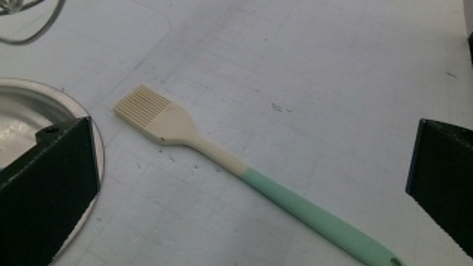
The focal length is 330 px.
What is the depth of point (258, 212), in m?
0.192
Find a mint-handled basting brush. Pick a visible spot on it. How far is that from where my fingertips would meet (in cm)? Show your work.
Where the fingertips would meet: at (250, 131), depth ≈ 11.2 cm
Mint-handled basting brush: at (153, 114), depth ≈ 21.8 cm
Forward = object depth - fingertip depth = 21.8 - 11.2 = 10.6 cm
Right of the fingertips ≈ -5.5 cm
Down from the fingertips ≈ -0.5 cm
Total distance = √(forward² + right² + down²) = √(10.6² + (-5.5)² + (-0.5)²) = 12.0 cm
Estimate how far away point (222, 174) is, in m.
0.205
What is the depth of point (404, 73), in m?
0.307
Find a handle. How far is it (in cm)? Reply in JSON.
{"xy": [354, 241], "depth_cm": 18.5}
